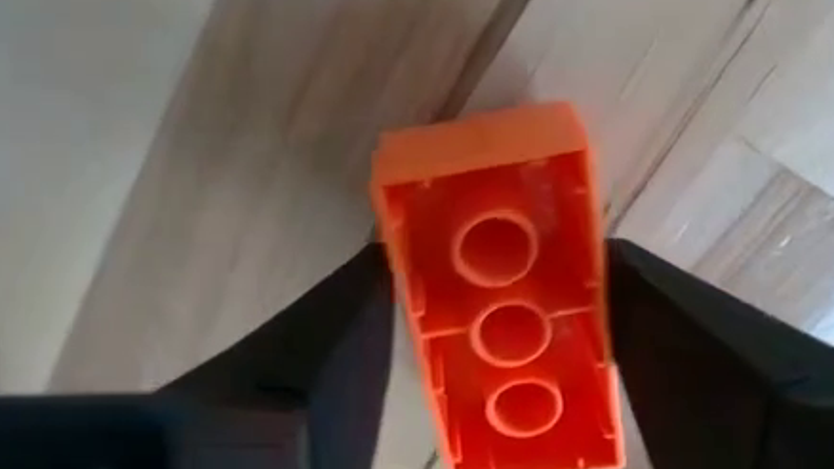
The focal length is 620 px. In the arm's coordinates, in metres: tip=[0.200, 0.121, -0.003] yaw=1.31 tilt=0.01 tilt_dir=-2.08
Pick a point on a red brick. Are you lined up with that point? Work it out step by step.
Red brick: at (497, 315)
Spot straight below the gripper: (503, 265)
Gap right in the image ≈ -0.002 m
Gap up in the image ≈ -0.004 m
Image right, in the arm's axes = (cos(yaw), sin(yaw)) = (cos(1.31), sin(1.31)) = (0.258, 0.966)
Image up, in the arm's axes = (-sin(yaw), cos(yaw)) = (-0.966, 0.258)
Move = gap right × image right + gap up × image up = -0.002 × (0.258, 0.966) + (-0.004) × (-0.966, 0.258) = (0.003, -0.003) m
New position = tip + move = (0.200, 0.121) + (0.003, -0.003) = (0.203, 0.118) m
Distance to move = √(0.003² + (-0.003)²) = 0.004 m
Lined up (within 0.02 m)? 0.004 < 0.02, so yes
